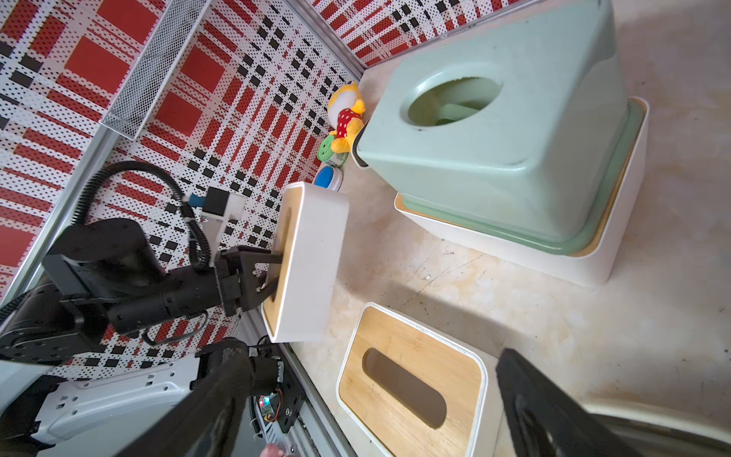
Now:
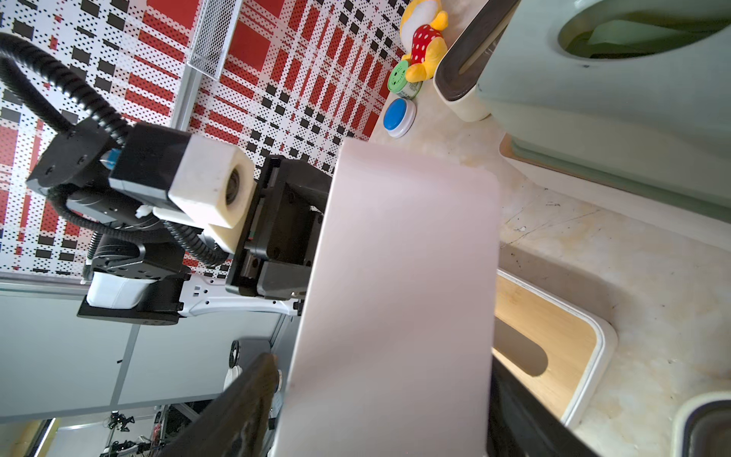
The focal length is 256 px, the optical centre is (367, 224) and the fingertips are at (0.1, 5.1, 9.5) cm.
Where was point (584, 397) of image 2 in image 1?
[479, 442]
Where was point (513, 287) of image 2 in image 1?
[415, 333]
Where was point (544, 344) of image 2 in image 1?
[443, 391]
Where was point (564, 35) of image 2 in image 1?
[413, 112]
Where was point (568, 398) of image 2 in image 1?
[466, 447]
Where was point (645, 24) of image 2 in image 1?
[468, 108]
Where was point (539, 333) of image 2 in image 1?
[439, 379]
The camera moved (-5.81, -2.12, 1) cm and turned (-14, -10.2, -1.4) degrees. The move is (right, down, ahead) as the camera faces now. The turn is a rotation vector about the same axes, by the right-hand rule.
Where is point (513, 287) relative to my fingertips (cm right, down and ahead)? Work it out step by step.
In image 1: (415, 333)
Lens distortion: small
Corrected for the turn = (415, 333) rotated by (14, 10.2, 1.4) degrees = (457, 270)
Parallax in x = 457 - 513 = -56 px
Pixels from centre = 457 - 367 = 90 px
Depth = (focal length * move right - pixels from centre * move ahead) / parallax = (256 * (-5.81) - 90 * 1) / (-56) = (-1487.36 - 90) / (-56) = -1577.36 / (-56) = 28.2 cm
Right of the camera: about 16.0 cm
Down from the camera: about 6.5 cm
From the fingertips = (right, down, depth) - fingertips = (16.0, 6.5, 28.2) - (0.1, 5.1, 9.5) = (15.9, 1.4, 18.7) cm
Between the fingers? no
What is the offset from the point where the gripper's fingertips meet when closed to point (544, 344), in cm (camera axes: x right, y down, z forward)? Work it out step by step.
In image 1: (443, 391)
Lens distortion: small
Corrected for the turn = (443, 391) rotated by (14, 10.2, 1.4) degrees = (480, 322)
Parallax in x = 480 - 544 = -64 px
Pixels from centre = 480 - 367 = 113 px
Depth = (focal length * move right - pixels from centre * move ahead) / parallax = (256 * (-5.81) - 113 * 1) / (-64) = (-1487.36 - 113) / (-64) = -1600.36 / (-64) = 25.0 cm
Right of the camera: about 17.2 cm
Down from the camera: about 10.9 cm
From the fingertips = (right, down, depth) - fingertips = (17.2, 10.9, 25.0) - (0.1, 5.1, 9.5) = (17.1, 5.8, 15.5) cm
Between the fingers? no
